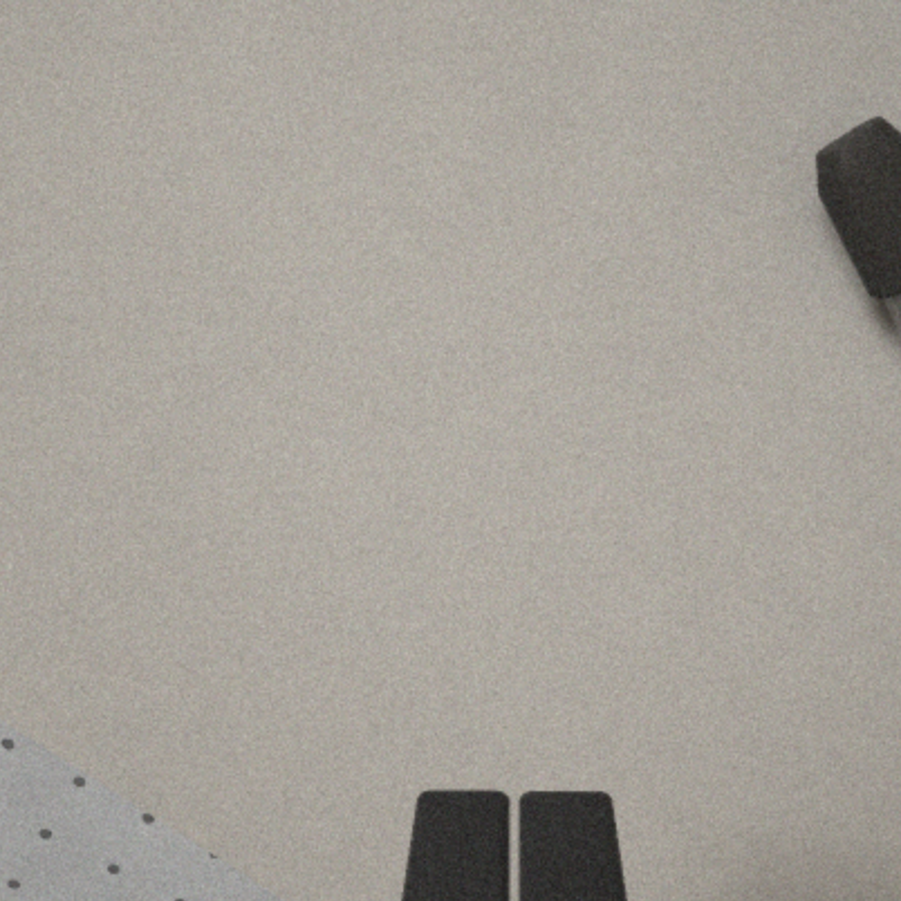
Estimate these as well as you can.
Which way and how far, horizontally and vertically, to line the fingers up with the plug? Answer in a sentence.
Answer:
You'd go 2.5 in right and 2.3 in up.
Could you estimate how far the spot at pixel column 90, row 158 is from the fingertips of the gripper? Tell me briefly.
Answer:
About 5.6 in from the spot at pixel column 90, row 158.
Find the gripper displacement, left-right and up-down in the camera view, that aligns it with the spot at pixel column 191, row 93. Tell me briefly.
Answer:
Roughly 2.2 in left and 3.2 in up.
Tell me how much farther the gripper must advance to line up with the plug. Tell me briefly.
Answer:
3.6 in or so.
